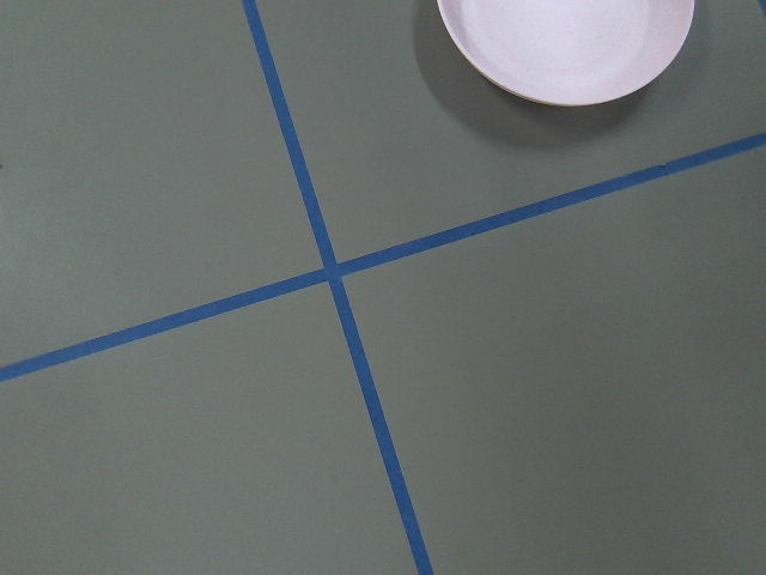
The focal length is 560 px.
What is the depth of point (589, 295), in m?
0.418
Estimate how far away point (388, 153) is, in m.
0.429
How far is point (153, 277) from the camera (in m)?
0.413
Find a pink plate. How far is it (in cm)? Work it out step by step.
Position in the image: (563, 53)
Edges: (462, 52), (676, 52)
Apparent size = 676 - 462 = 214 px
Actual size: about 16.2 cm
Distance from the camera = focal length * actual size / apparent size = 560 * 16.2 / 214 = 42.4 cm
